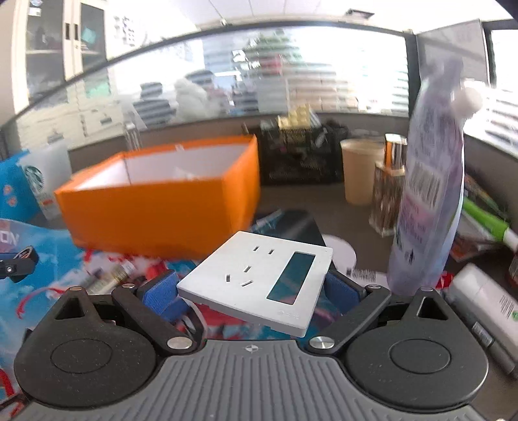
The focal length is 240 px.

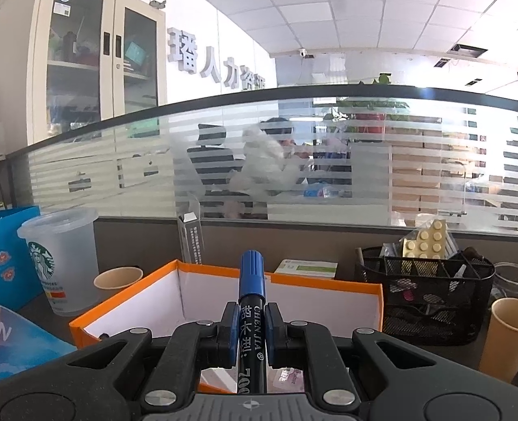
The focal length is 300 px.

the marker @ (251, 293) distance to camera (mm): 136
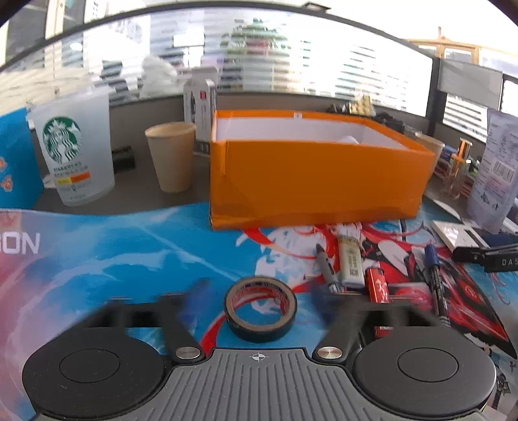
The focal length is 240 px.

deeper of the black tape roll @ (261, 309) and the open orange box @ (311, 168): open orange box
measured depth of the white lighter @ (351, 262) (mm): 220
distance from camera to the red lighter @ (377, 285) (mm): 193
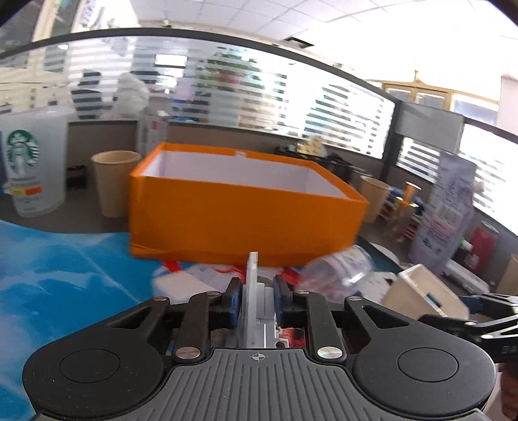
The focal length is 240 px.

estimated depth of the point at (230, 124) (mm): 526
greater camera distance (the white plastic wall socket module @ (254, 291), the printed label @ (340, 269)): printed label
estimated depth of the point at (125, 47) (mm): 355
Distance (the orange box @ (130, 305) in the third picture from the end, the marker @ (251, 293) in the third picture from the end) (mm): 266
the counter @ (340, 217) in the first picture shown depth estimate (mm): 337
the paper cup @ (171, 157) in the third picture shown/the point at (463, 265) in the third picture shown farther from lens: paper cup @ (171, 157) in the third picture shown
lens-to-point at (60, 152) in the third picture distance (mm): 249
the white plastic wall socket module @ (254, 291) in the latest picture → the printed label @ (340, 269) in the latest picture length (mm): 140
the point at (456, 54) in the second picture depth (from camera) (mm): 3613
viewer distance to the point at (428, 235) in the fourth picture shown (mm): 356
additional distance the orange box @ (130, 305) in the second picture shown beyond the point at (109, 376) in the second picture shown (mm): 281
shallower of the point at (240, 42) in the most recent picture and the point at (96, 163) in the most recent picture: point at (96, 163) in the most recent picture
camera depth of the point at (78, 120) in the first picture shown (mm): 543
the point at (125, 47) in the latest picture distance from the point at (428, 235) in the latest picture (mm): 714
